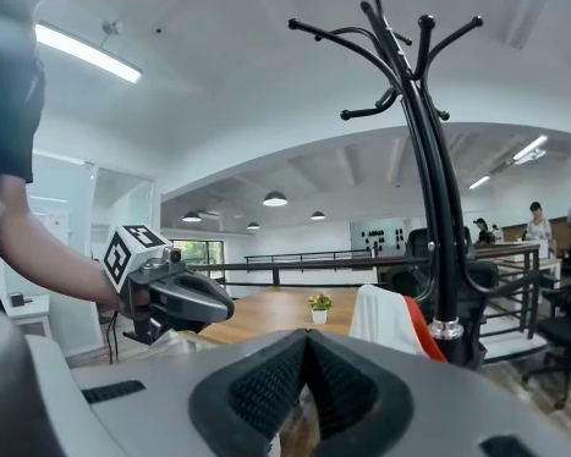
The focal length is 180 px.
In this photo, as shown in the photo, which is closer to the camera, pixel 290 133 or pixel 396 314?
pixel 396 314

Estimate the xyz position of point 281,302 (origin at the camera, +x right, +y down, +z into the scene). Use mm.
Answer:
(-30, 489, 1166)

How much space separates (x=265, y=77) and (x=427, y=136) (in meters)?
2.665

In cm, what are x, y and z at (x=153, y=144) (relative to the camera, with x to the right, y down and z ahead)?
(-216.6, -137.6, 261.1)

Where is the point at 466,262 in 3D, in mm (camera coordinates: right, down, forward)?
(244, 42, 179)

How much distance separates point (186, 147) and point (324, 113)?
2.174 m

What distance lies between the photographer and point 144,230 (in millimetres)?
251

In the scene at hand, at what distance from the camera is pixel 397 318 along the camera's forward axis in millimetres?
169

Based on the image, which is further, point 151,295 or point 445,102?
point 445,102

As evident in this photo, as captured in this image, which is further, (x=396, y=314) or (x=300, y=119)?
(x=300, y=119)

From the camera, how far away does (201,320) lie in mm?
199

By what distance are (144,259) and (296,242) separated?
6978 mm

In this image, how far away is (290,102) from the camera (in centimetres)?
189.6

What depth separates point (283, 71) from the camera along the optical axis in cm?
198.1

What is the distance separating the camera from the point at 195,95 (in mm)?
2394

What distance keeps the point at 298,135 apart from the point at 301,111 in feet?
0.988

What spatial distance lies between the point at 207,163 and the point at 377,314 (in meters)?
2.681

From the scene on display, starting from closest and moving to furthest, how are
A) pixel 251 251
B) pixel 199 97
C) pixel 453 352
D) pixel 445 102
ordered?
pixel 453 352 < pixel 445 102 < pixel 199 97 < pixel 251 251

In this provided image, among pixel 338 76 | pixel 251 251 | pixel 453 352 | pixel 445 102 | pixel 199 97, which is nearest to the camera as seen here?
pixel 453 352

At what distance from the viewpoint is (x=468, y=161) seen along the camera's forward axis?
11.553 feet

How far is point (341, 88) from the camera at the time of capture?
1.647m

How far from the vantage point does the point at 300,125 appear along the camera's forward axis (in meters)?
1.800

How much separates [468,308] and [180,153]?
370.1cm
